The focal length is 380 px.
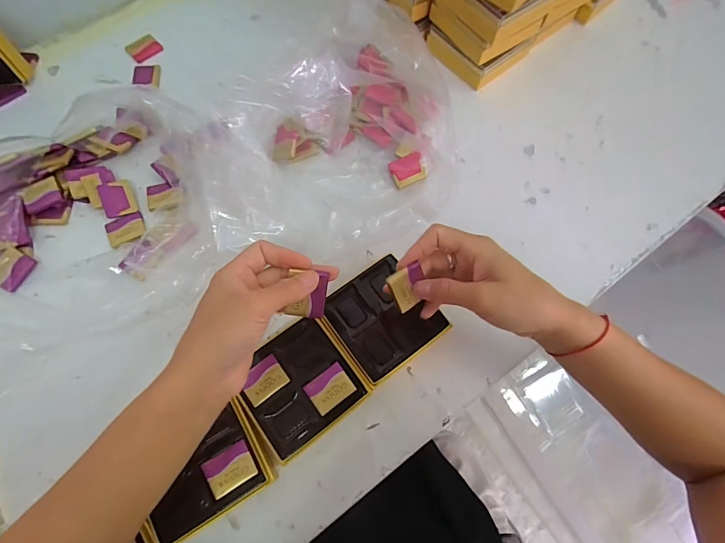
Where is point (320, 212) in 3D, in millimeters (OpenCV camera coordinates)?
(-48, -67, 428)

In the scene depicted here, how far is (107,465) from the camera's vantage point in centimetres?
22.8

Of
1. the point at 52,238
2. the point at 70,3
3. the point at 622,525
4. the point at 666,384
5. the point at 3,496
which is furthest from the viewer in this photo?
the point at 622,525

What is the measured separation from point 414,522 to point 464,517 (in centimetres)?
6.0

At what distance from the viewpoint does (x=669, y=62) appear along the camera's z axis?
1.746 feet

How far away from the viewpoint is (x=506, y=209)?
17.20 inches

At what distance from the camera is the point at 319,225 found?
423 millimetres

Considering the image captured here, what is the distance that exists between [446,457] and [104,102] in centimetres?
61.5

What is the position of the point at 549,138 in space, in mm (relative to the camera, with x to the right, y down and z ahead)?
(234, -167, 474)

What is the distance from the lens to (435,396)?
36.5cm

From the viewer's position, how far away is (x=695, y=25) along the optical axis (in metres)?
0.557

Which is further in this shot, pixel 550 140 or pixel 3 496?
pixel 550 140

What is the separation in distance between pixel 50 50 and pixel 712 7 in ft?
3.131

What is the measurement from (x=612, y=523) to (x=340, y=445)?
65.2cm

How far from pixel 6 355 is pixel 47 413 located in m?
0.071

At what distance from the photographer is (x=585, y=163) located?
46.0 cm

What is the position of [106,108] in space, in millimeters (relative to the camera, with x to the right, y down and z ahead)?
(-298, -190, 441)

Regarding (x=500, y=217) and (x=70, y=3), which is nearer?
(x=500, y=217)

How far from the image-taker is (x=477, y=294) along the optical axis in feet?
0.927

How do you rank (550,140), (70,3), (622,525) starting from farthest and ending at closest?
(622,525) → (70,3) → (550,140)

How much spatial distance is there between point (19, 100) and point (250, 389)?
1.625ft

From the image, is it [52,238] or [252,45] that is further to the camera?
[252,45]

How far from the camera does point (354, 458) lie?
346 millimetres
